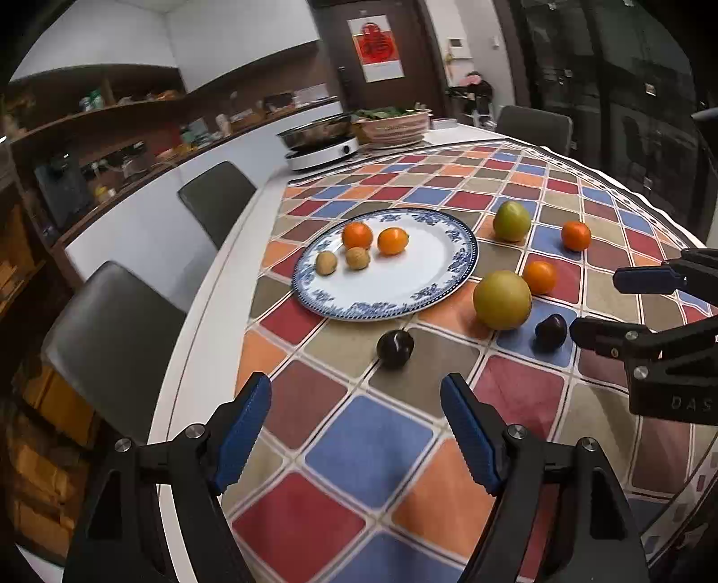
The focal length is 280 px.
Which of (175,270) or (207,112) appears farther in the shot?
(207,112)

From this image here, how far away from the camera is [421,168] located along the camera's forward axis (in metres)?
0.555

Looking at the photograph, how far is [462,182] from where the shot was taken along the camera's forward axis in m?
0.451

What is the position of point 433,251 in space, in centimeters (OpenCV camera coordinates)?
(9.0, -6.2, 30.7)

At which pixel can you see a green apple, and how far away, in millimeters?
(512, 221), 264 millimeters

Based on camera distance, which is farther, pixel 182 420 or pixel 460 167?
pixel 460 167

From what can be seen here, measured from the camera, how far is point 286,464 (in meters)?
0.171

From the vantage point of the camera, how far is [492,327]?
0.648 feet

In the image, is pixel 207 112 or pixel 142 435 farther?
pixel 207 112

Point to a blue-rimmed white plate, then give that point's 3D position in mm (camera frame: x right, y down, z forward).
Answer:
(418,287), at (61, -17, 266)

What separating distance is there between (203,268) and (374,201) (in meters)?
1.022

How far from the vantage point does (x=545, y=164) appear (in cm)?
46.9

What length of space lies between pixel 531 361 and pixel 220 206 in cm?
93.0

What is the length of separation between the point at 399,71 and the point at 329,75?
0.646m

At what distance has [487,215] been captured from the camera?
0.347 meters

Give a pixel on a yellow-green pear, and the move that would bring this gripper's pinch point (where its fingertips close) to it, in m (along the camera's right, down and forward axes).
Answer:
[501, 299], offset (0.108, -0.039, 0.054)

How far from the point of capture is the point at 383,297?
0.880 feet

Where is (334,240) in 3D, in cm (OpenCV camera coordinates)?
(-3.0, -9.0, 37.2)

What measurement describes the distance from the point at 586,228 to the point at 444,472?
0.300 meters

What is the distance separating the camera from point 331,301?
10.87 inches
